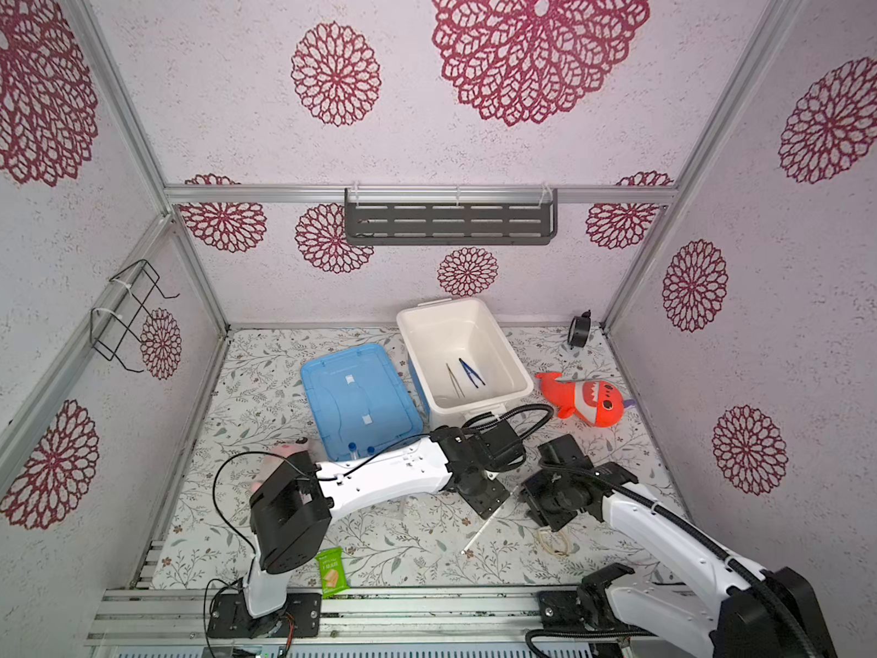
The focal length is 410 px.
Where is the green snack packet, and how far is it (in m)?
(334, 577), 0.791 m
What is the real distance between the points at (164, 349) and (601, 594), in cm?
103.5
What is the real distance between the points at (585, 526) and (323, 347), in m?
0.80
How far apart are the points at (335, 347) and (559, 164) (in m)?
0.73
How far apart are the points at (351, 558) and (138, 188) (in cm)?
91.3
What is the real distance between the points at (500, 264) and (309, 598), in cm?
92.2
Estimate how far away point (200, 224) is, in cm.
102.5
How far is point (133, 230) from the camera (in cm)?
87.2
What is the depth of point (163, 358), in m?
0.98
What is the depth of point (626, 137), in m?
0.87
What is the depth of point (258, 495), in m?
0.51
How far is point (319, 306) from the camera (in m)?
1.23
